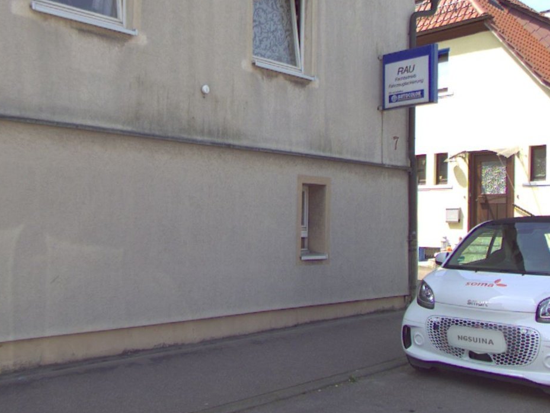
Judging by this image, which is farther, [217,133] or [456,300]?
[217,133]

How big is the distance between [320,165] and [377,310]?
7.90ft

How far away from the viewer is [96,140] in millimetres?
5430

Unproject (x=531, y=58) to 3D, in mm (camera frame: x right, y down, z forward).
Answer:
(6197, -3502, 15827)

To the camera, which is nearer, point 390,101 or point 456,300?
point 456,300

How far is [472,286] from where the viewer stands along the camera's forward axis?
572 cm

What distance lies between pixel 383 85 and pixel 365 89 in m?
0.41

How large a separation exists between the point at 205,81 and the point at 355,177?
2.89 m

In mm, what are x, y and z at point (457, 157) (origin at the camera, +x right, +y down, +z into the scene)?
(4848, -1285, 17115)

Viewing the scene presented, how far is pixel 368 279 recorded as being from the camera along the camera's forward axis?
8.74m

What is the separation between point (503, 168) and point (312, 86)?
10112mm

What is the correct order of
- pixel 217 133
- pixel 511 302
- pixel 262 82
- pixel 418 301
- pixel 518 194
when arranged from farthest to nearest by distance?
1. pixel 518 194
2. pixel 262 82
3. pixel 217 133
4. pixel 418 301
5. pixel 511 302

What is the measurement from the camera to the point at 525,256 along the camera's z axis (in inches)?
289

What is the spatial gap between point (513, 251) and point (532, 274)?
6.05 ft

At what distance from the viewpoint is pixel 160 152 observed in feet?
19.8

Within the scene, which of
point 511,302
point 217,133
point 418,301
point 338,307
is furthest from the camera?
point 338,307

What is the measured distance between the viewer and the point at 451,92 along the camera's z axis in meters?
17.3

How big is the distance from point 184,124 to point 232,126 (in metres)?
0.72

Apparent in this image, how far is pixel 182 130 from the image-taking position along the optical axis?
20.6ft

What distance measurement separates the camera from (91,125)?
5.35m

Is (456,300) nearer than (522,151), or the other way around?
(456,300)

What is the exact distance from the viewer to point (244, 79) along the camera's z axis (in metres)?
7.02

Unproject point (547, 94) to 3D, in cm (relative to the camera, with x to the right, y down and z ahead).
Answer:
(650, -263, 1573)
